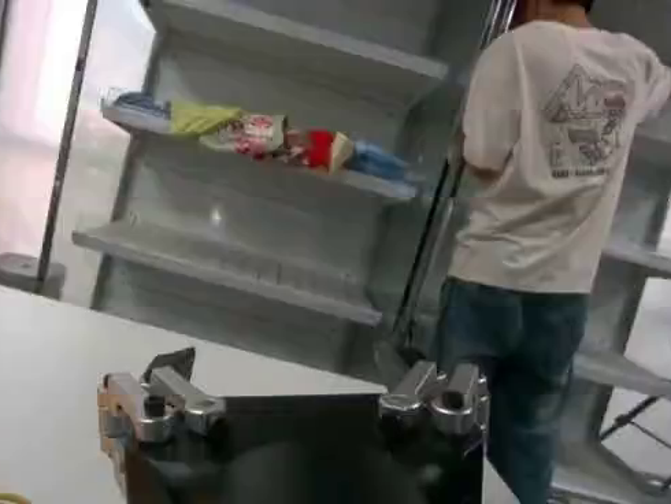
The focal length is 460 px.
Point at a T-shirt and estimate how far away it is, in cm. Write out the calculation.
Location: (568, 86)
Edges: (530, 290), (582, 29)
Size in pixels = sqrt((582 - 530)**2 + (290 - 29)**2) = 266 px
Real size ~ 57.9 cm
Depth = focal length * real size / size in pixels = 460 * 57.9 / 266 = 100.1 cm
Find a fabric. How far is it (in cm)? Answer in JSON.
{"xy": [511, 332], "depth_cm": 104.1}
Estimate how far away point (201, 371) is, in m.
0.49
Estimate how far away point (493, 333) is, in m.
1.05
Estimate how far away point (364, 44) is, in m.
1.20
